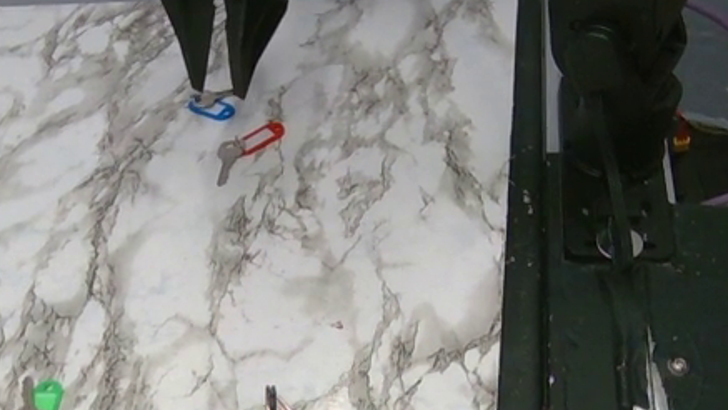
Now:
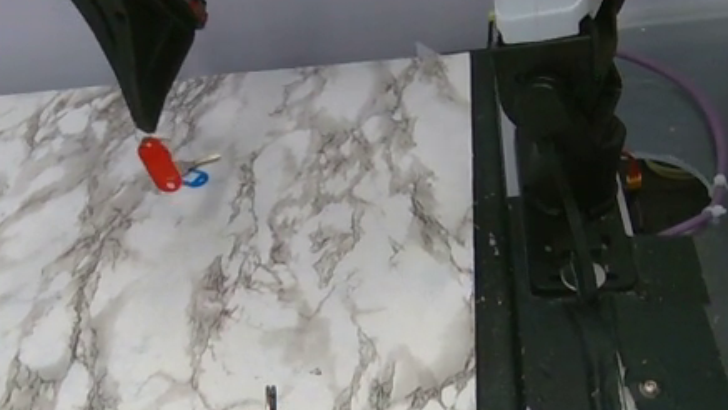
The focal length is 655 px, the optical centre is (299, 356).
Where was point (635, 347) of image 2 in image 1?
[667, 322]
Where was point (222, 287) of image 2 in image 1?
[244, 230]
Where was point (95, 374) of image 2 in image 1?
[112, 312]
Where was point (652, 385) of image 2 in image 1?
[680, 363]
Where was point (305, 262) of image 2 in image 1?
[331, 209]
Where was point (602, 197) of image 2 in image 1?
[646, 160]
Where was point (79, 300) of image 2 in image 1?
[96, 234]
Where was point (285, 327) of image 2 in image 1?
[308, 276]
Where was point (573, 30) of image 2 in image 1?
out of view
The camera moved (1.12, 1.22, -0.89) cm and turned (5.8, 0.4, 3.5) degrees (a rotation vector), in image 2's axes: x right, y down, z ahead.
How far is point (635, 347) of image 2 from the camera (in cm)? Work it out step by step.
Match in image 1: (667, 322)
Lens distortion: small
Corrected for the turn = (667, 322) rotated by (-5.8, -0.4, -3.5) degrees = (660, 366)
Parallax in x = 660 - 635 = 25 px
Pixels from centre = 660 - 299 = 361 px
Depth = (focal length · move right - pixels from centre · move ahead) / parallax = (655 · 1.12 - 361 · (-0.89)) / 25 = (733.6 - (-321.29)) / 25 = 1054.89 / 25 = 42.2 cm
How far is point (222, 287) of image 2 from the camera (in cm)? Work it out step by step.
Match in image 1: (244, 230)
Lens distortion: small
Corrected for the turn = (244, 230) rotated by (-5.8, -0.4, -3.5) degrees = (235, 301)
Parallax in y = 301 - 287 = 14 px
Pixels from centre = 301 - 356 = -55 px
Depth = (focal length · move down - pixels from centre · move ahead) / parallax = (655 · 1.22 - (-55) · (-0.89)) / 14 = (799.1 - 48.95) / 14 = 750.15 / 14 = 53.6 cm
